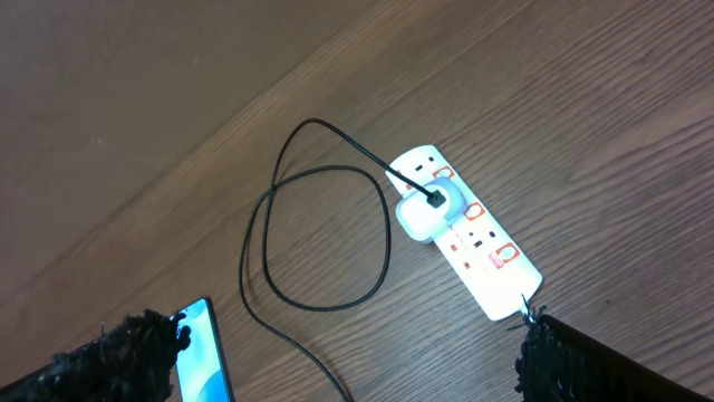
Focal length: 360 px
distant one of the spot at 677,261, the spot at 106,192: The spot at 106,192.
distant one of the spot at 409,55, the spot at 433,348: The spot at 409,55.
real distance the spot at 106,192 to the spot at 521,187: 639 mm.
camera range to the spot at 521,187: 396 mm.
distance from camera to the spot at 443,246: 386 mm.
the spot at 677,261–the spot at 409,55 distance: 379 mm.
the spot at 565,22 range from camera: 429 mm.
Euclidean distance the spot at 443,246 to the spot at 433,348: 110 mm.
